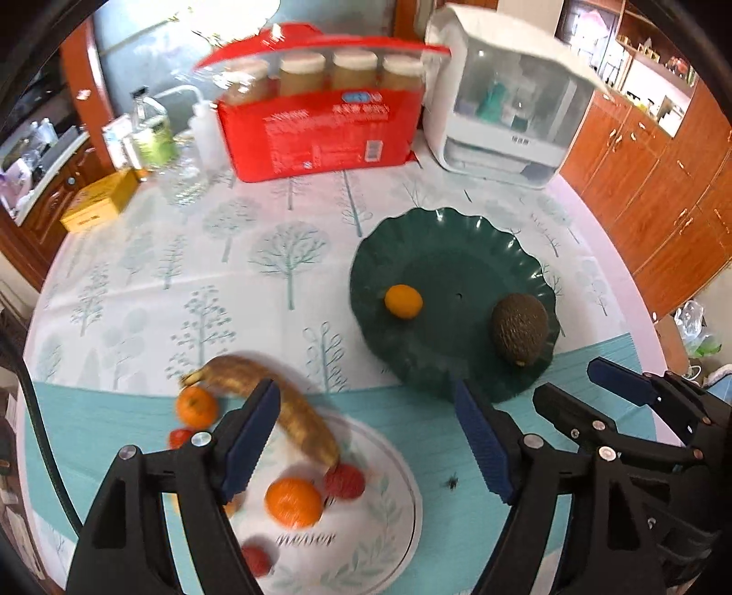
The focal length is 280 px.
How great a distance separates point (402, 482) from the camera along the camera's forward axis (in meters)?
0.211

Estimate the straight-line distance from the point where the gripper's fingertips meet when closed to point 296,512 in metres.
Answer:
0.131

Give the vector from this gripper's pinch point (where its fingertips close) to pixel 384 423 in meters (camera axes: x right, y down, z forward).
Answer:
(0.018, 0.066, 0.106)

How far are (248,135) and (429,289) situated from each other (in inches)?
12.09

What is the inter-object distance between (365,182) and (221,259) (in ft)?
0.774

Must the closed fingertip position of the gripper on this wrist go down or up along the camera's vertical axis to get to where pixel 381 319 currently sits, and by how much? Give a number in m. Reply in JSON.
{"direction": "up", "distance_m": 0.026}

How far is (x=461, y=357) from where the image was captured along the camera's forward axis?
10.35 inches

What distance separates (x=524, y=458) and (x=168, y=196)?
0.524 metres

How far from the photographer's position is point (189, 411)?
195 mm

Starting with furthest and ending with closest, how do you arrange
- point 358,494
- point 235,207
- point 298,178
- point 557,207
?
point 557,207
point 298,178
point 235,207
point 358,494

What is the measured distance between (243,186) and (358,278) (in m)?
0.264

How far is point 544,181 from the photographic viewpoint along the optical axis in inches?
16.46

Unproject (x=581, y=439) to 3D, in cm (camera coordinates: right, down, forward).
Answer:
(10.0, 6.0, 9.1)

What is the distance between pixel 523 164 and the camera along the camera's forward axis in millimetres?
400

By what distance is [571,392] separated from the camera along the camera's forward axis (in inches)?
10.04

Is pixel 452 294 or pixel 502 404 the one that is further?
pixel 452 294

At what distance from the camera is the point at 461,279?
30.6cm

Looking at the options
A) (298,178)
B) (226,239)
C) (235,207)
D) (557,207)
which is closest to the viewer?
(226,239)

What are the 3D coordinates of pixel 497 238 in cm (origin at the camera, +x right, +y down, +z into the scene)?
(17.1, -9.3, 32.7)

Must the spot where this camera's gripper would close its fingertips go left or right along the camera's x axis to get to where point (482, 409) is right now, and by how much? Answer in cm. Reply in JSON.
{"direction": "right", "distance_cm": 4.2}

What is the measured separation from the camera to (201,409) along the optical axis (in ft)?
0.656

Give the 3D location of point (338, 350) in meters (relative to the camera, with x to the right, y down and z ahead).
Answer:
(-0.025, 0.039, 0.267)

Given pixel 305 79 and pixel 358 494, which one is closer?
pixel 358 494

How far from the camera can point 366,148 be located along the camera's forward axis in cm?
37.0

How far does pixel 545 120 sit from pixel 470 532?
56.7cm

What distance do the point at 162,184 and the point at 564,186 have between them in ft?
2.639

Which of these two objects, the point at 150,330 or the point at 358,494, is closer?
the point at 358,494
